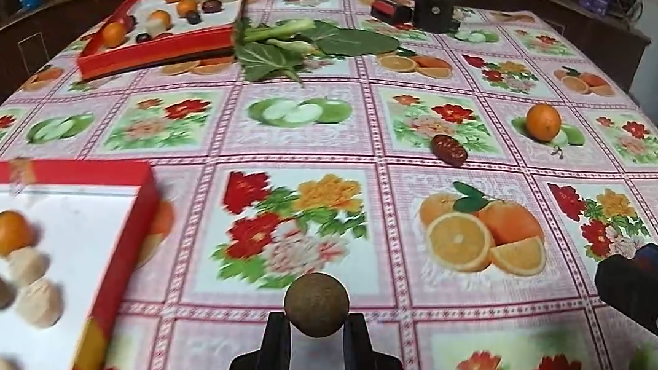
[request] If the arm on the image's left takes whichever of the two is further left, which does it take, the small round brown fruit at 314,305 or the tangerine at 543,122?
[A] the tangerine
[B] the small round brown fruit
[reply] [B]
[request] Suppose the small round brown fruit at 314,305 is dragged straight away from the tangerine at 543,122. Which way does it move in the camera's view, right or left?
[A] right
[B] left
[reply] [B]
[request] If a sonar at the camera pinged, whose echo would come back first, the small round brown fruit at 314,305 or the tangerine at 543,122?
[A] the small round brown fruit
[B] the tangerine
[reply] [A]
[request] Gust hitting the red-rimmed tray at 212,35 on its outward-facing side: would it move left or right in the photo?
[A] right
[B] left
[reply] [A]
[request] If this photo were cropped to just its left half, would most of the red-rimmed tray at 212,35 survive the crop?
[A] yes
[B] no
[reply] [A]
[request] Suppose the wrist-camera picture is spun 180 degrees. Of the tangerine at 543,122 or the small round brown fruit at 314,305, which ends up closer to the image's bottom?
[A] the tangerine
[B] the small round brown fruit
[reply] [A]
